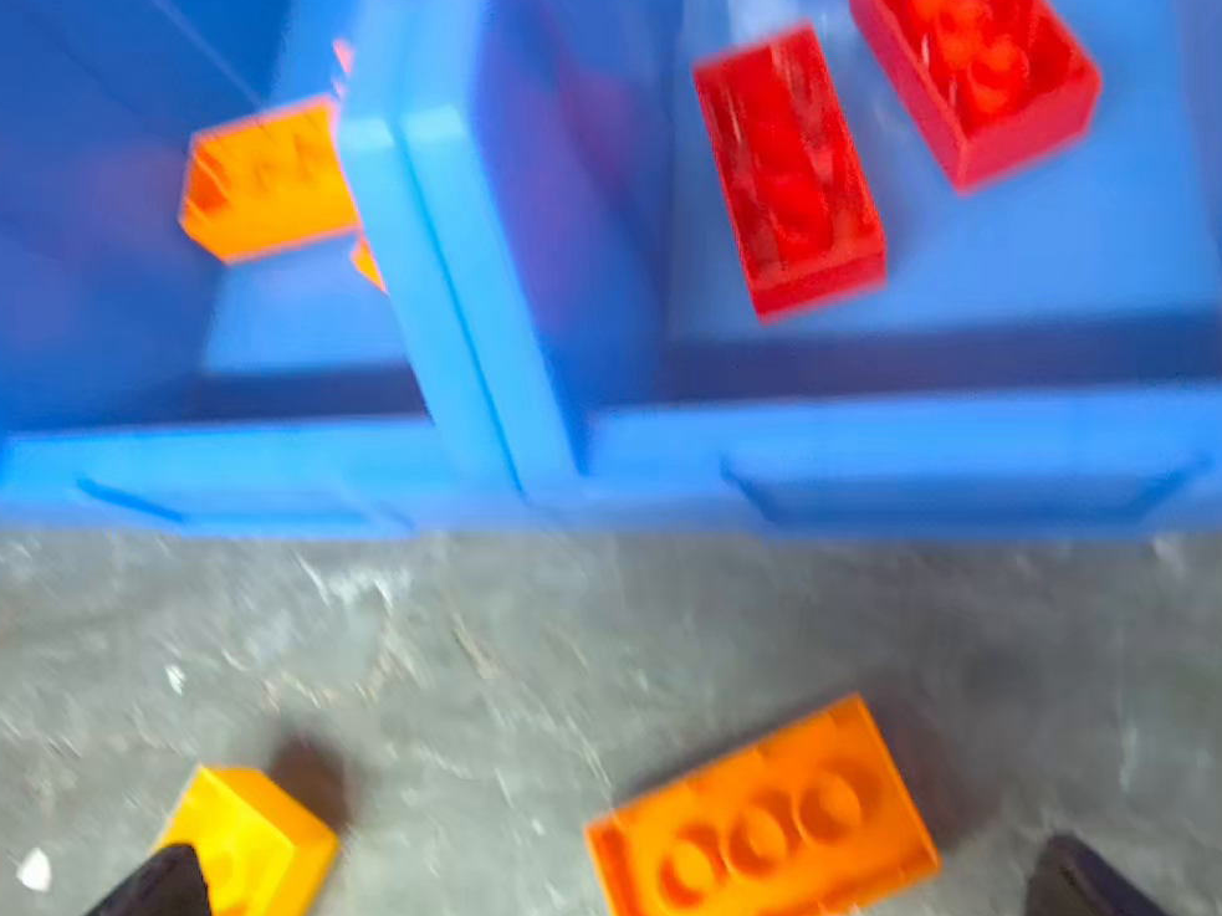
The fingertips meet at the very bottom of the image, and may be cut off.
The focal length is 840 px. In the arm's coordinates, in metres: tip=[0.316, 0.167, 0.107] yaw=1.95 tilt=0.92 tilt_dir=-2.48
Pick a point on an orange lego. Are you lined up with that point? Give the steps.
Orange lego: at (788, 835)
Spot straight below the gripper: (740, 855)
Gap right in the picture: about 0.009 m
Gap up in the picture: about 0.004 m
Picture right, in the arm's axes = (cos(yaw), sin(yaw)) = (cos(1.95), sin(1.95)) = (-0.370, 0.929)
Picture up, in the arm's axes = (-sin(yaw), cos(yaw)) = (-0.929, -0.370)
Move = gap right * picture right + gap up * picture up = 0.009 * (-0.370, 0.929) + 0.004 * (-0.929, -0.370) = (-0.007, 0.007) m
Goal = tip + move = (0.316, 0.167) + (-0.007, 0.007) = (0.309, 0.174) m
Length of the move = sqrt((-0.007)^2 + 0.007^2) = 0.010 m
Lined up (within 0.02 m)? 0.010 < 0.02, so yes
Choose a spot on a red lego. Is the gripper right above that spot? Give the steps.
Red lego: at (781, 137)
Spot straight below the gripper: (740, 855)
Gap right in the picture: about 0.023 m
Gap up in the picture: about 0.150 m
Picture right, in the arm's axes = (cos(yaw), sin(yaw)) = (cos(1.95), sin(1.95)) = (-0.370, 0.929)
Picture up, in the arm's axes = (-sin(yaw), cos(yaw)) = (-0.929, -0.370)
Move = gap right * picture right + gap up * picture up = 0.023 * (-0.370, 0.929) + 0.150 * (-0.929, -0.370) = (-0.148, -0.034) m
Goal = tip + move = (0.316, 0.167) + (-0.148, -0.034) = (0.168, 0.133) m
Length of the move = sqrt((-0.148)^2 + (-0.034)^2) = 0.152 m
Lined up (within 0.02 m)? 0.152 >= 0.02, so no
